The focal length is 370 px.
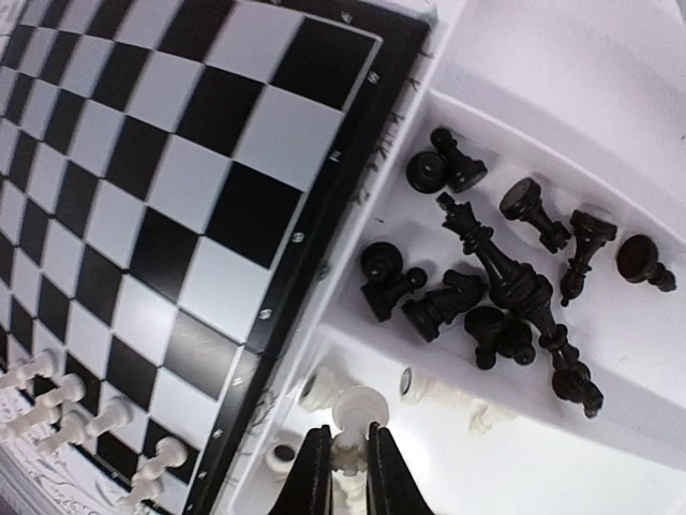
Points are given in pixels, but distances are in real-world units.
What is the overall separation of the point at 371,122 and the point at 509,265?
0.223 feet

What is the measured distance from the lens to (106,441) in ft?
0.519

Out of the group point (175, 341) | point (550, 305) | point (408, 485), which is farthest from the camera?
point (175, 341)

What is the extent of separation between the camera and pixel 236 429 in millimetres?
143

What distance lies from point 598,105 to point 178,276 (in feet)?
0.615

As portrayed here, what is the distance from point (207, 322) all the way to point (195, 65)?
0.105 metres

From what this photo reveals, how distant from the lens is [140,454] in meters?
0.155

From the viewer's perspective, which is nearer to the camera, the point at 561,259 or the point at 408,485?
the point at 408,485

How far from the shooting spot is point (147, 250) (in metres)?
0.140

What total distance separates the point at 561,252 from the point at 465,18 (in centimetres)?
10.1

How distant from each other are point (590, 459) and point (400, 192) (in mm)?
158

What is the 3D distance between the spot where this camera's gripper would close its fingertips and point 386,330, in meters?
0.052

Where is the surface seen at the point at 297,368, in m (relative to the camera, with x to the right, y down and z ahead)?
(-0.020, 0.047, 0.147)

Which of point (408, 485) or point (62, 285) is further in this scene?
point (62, 285)

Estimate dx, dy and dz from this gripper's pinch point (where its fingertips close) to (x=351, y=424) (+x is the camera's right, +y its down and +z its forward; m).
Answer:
(0.000, -0.005, 0.002)

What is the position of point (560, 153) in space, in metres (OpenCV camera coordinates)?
(0.083, -0.039, 0.120)

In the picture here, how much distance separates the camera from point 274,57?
123mm

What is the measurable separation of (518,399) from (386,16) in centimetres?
15.9

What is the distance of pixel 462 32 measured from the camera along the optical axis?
0.123 metres

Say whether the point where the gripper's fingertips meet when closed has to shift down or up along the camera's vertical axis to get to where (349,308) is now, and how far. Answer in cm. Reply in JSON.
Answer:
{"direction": "up", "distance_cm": 3.2}

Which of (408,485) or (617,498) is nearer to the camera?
(408,485)

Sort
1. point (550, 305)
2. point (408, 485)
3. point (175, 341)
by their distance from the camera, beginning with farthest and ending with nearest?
point (175, 341) > point (550, 305) > point (408, 485)

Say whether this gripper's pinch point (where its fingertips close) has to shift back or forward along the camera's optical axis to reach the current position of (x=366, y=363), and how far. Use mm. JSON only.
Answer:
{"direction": "forward", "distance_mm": 47}

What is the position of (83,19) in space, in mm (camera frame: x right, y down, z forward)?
(-145, -130, 137)

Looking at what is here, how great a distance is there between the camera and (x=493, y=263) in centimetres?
11.6

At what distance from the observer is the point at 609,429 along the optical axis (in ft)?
0.421

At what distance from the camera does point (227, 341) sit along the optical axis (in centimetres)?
13.8
